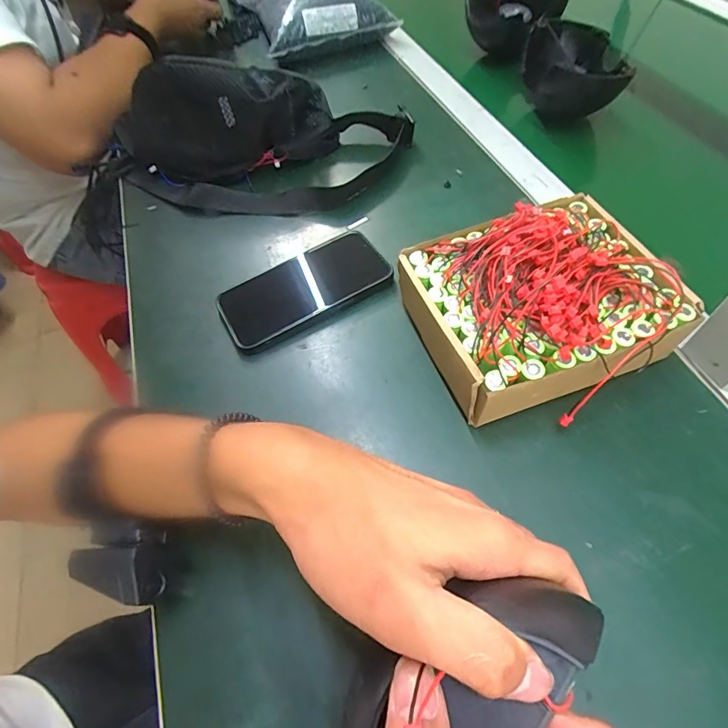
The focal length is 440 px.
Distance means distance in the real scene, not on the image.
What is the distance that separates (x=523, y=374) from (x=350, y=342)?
0.141 m

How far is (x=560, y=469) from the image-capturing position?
0.942 feet

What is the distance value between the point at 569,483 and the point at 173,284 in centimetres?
36.3

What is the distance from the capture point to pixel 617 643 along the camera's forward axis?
0.776 ft

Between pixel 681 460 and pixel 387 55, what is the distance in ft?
2.023

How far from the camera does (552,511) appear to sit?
274 mm

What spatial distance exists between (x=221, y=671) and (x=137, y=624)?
10.13 inches

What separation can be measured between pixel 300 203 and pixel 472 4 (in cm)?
38.1

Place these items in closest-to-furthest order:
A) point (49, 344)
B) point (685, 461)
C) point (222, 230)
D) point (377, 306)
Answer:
1. point (685, 461)
2. point (377, 306)
3. point (222, 230)
4. point (49, 344)

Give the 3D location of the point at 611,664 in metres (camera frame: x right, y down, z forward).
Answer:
(0.130, 0.158, 0.232)

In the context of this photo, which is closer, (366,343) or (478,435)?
(478,435)

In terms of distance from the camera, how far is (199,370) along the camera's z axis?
1.189 feet

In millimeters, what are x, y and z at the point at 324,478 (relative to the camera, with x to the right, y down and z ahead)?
(-16, 48, 185)

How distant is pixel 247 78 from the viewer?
17.13 inches

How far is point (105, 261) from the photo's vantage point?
0.761m

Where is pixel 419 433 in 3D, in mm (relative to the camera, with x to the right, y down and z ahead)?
(39, 49, 312)

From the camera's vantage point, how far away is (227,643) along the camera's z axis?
25.2cm

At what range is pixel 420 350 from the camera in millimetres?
340

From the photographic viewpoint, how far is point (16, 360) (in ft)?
4.791

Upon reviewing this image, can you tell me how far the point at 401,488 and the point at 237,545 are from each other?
0.139 meters

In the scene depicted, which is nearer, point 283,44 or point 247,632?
point 247,632

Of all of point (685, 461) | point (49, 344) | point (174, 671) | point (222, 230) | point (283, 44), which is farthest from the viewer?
point (49, 344)

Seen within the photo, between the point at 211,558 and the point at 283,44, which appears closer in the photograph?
the point at 211,558
